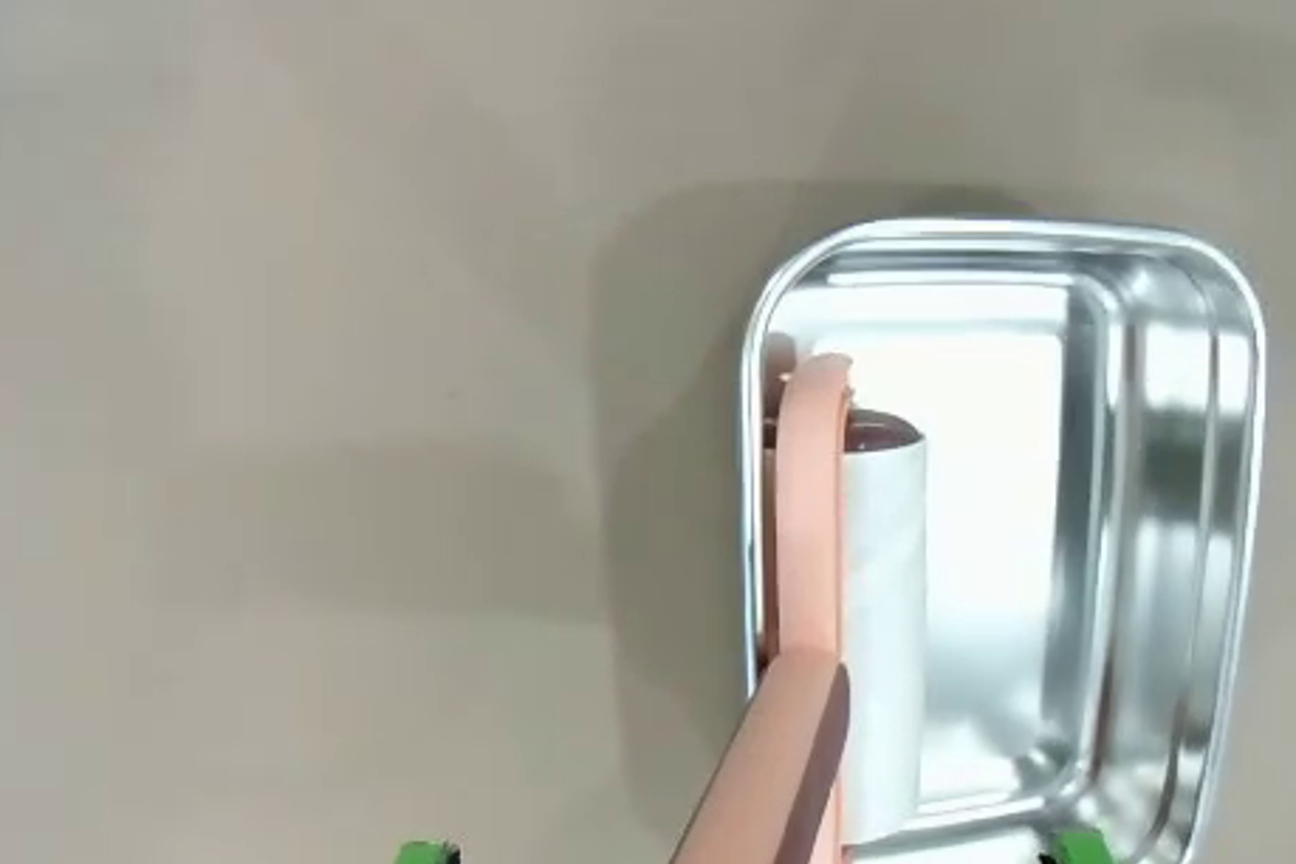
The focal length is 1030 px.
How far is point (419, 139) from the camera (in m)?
0.224
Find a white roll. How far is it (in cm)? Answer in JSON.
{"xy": [888, 450], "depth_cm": 21.9}
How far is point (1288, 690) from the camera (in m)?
0.319
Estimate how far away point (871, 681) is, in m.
0.233
